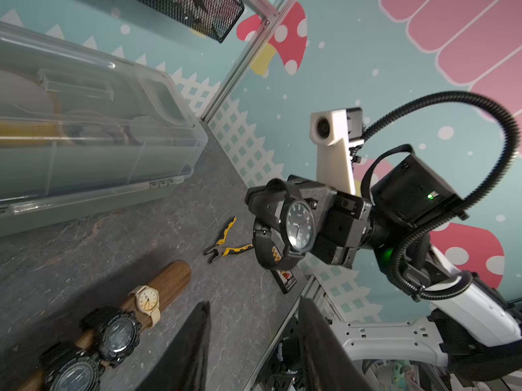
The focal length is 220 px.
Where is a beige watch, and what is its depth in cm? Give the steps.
Position in the image: (147, 295)
Edge pixels: (137, 286), (160, 316)
Span in the image = sqrt((160 - 137)^2 + (316 - 286)^2) = 38 px
True span ≈ 5.6 cm
Depth = focal length * true span / span in the image = 220 * 5.6 / 38 = 32.4 cm
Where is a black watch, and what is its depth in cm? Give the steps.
Position in the image: (115, 325)
Edge pixels: (99, 308), (130, 354)
Span in the image = sqrt((130 - 99)^2 + (354 - 308)^2) = 55 px
True span ≈ 7.0 cm
Depth = focal length * true span / span in the image = 220 * 7.0 / 55 = 28.0 cm
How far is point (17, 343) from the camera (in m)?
0.28
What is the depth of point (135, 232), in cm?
46.7
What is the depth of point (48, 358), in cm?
23.7
